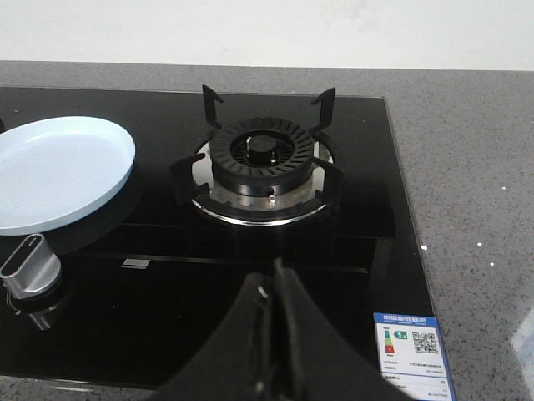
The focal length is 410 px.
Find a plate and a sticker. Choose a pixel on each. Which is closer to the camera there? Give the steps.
Plate: at (65, 164), depth ≈ 45.8 cm
Sticker: at (412, 358), depth ≈ 29.1 cm
Compare the depths: 29.1 < 45.8
Closer to the camera: sticker
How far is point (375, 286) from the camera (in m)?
0.337
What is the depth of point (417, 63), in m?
0.651
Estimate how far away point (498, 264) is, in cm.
36.1
